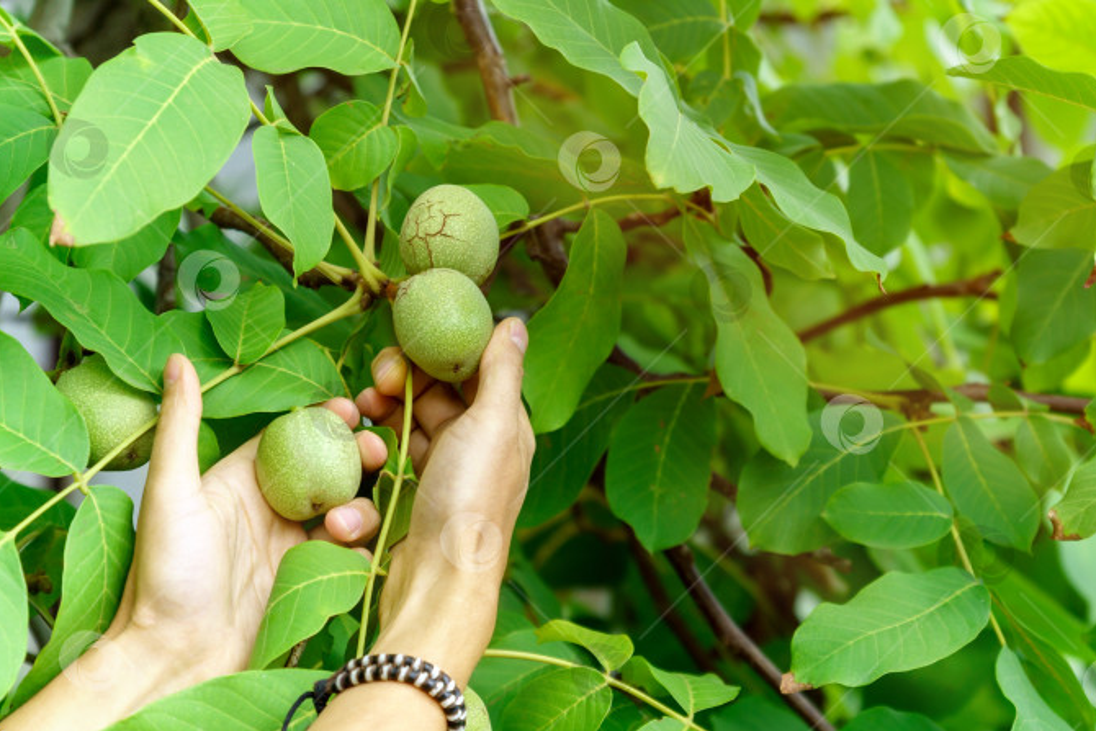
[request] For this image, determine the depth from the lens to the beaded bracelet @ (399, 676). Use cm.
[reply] 59
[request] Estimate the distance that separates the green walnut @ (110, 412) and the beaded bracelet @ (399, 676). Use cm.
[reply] 17
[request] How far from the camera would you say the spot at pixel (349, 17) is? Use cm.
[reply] 65
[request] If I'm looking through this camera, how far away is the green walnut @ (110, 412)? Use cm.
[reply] 64
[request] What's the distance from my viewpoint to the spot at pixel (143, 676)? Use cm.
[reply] 64
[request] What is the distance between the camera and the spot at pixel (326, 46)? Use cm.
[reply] 64
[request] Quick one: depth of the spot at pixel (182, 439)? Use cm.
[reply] 63
